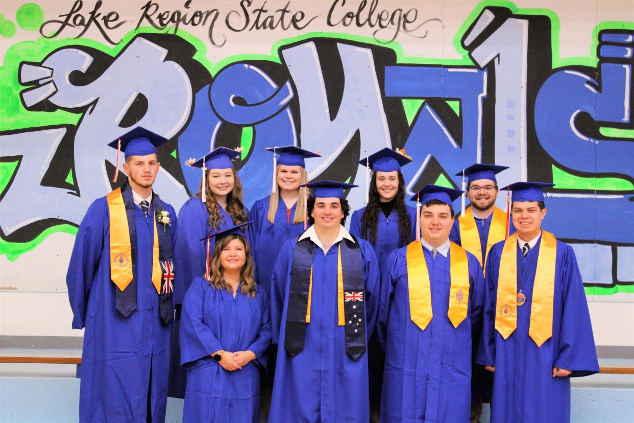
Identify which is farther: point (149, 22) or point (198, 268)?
point (149, 22)

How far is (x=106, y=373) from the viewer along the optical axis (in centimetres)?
379

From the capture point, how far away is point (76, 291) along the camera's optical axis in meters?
3.84

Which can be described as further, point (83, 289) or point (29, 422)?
point (29, 422)

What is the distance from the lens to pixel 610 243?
6.38 metres

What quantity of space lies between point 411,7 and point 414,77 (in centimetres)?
72

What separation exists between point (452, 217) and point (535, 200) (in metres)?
0.53

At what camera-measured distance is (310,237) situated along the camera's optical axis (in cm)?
388

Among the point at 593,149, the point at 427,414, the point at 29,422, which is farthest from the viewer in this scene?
the point at 593,149

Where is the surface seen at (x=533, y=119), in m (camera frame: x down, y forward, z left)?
(-0.94, 6.41, -2.23)

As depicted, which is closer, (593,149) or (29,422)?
(29,422)

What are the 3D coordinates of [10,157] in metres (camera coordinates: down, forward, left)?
(-0.57, 6.57, 3.23)

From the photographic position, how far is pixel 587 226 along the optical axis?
639cm

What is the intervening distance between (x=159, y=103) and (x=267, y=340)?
11.6 ft

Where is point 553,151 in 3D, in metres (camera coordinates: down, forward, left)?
(-0.61, 6.40, -2.43)

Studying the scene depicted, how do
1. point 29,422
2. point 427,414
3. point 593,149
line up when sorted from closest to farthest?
point 427,414
point 29,422
point 593,149

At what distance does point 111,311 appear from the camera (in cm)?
381

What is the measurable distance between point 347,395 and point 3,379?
2822mm

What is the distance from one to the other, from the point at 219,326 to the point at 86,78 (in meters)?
3.89

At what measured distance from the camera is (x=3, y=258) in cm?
654

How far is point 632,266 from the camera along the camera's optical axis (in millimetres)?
6359

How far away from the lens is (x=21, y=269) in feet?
21.4

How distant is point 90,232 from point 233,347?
113 centimetres
